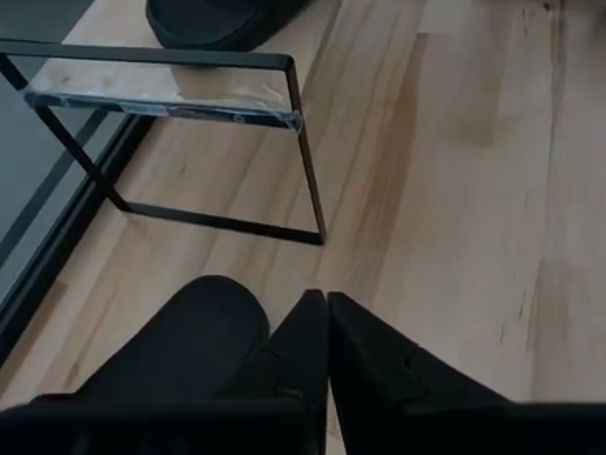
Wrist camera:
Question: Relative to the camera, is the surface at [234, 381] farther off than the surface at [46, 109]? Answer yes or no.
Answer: No.

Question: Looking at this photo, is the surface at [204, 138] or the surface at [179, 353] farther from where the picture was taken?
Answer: The surface at [204, 138].

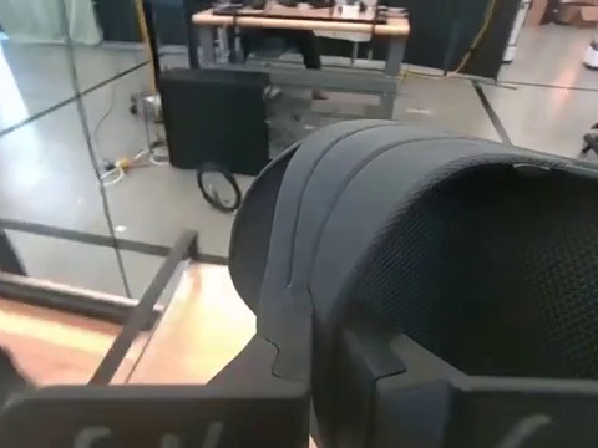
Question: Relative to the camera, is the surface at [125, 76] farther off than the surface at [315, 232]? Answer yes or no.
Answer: Yes.

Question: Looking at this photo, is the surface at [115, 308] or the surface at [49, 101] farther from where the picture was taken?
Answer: The surface at [49, 101].

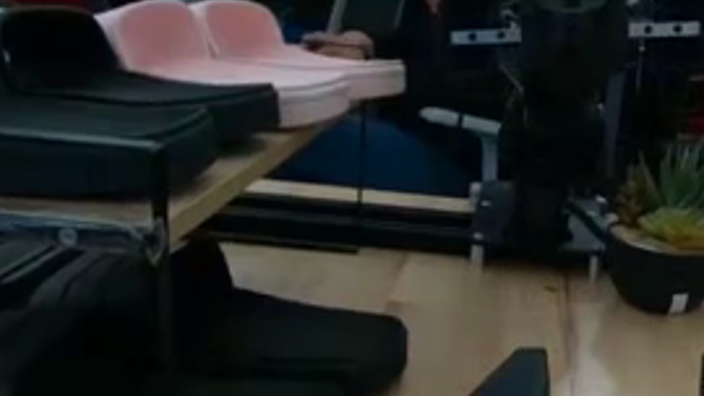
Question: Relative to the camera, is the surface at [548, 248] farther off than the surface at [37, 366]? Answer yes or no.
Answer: Yes.

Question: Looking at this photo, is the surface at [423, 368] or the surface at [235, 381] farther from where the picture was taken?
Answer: The surface at [423, 368].

